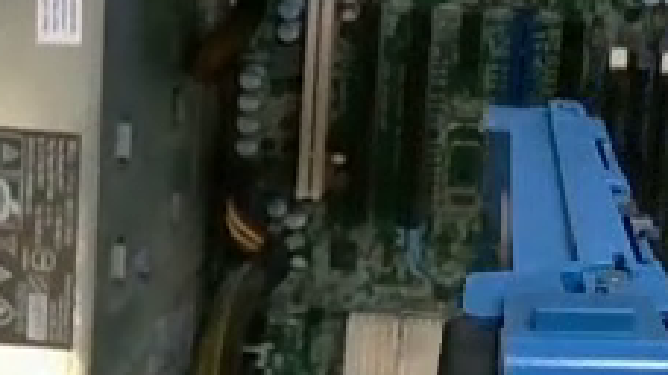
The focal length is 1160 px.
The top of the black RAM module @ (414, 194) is 2.8 centimeters above the table.
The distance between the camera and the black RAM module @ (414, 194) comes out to 47.7 centimeters.
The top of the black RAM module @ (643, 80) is 3.3 centimeters above the table.
